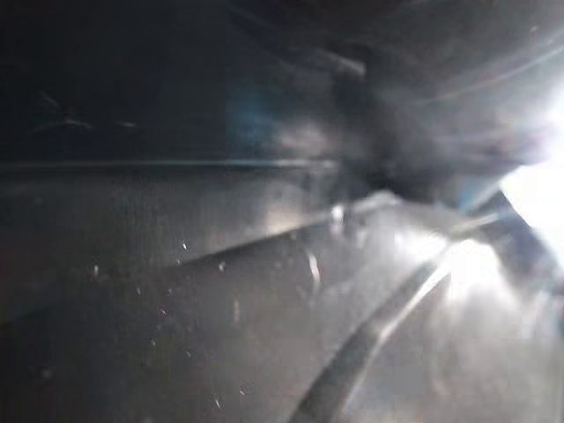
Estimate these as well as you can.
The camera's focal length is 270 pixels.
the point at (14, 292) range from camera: 2 in
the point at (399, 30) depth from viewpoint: 3 in
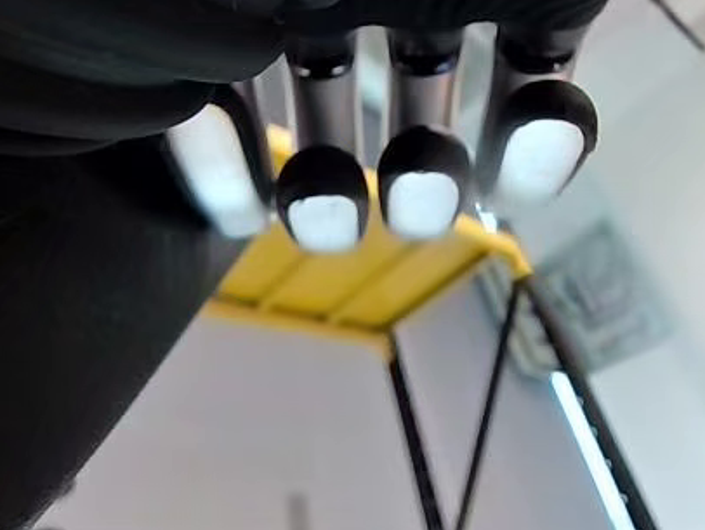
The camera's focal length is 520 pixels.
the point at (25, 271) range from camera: 3 in
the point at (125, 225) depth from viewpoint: 3 in
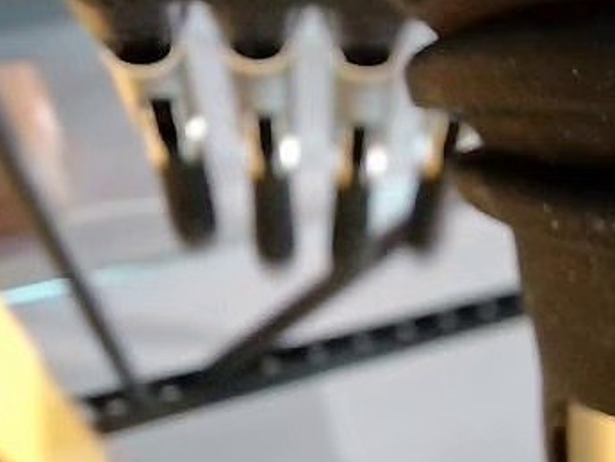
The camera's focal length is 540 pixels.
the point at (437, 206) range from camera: 7 in
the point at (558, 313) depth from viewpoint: 3 in
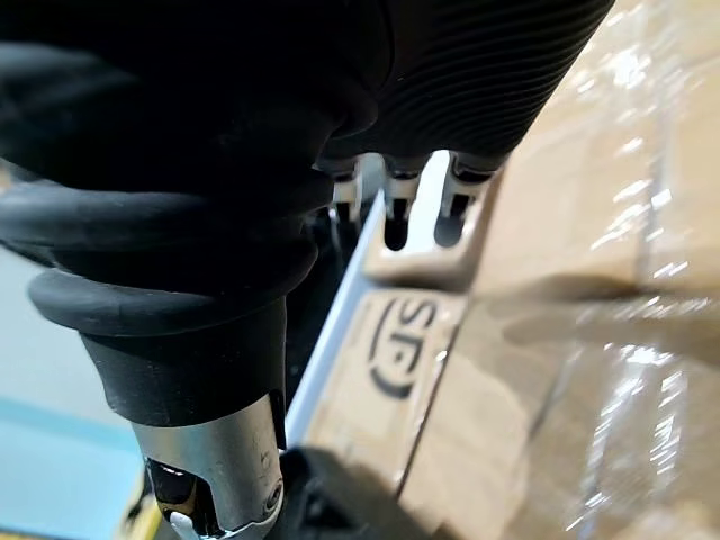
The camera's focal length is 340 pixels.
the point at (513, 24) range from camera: 2 in
